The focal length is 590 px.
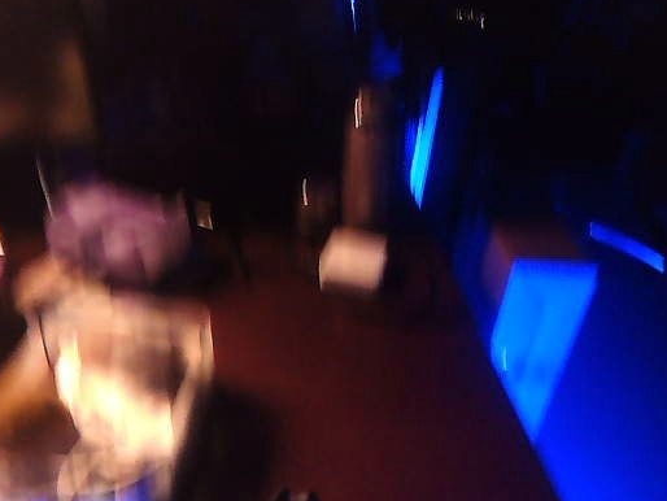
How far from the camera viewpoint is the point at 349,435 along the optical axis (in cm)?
56.4

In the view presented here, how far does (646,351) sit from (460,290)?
1.353 meters

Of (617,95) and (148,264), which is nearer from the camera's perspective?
(148,264)

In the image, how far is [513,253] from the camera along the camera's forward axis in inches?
31.09

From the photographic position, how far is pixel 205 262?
786 mm

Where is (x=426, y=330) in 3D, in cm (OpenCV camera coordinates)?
(11.1, 9.5, 69.5)

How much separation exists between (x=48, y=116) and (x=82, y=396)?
39.9 centimetres

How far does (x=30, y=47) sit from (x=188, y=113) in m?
0.394

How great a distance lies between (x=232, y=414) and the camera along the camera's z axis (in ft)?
1.904

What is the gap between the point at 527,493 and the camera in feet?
1.698

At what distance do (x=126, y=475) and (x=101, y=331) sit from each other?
0.131 m

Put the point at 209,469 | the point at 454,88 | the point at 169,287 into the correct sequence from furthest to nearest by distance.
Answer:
the point at 454,88 → the point at 169,287 → the point at 209,469

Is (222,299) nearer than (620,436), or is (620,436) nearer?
(222,299)

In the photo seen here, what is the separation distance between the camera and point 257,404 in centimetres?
59.3

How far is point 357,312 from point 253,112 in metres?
0.552

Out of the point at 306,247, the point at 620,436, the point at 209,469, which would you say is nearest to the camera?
the point at 209,469

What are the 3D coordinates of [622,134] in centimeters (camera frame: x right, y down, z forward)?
(88.7, -35.7, 179.8)

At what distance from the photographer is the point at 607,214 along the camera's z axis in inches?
77.85

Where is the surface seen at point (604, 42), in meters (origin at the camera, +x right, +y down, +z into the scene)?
(1.101, -0.847, 2.394)

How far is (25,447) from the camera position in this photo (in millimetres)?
440

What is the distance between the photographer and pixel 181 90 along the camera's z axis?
1.064 m

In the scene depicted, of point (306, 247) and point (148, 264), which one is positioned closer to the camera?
point (148, 264)

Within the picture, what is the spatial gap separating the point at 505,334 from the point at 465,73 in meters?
0.466
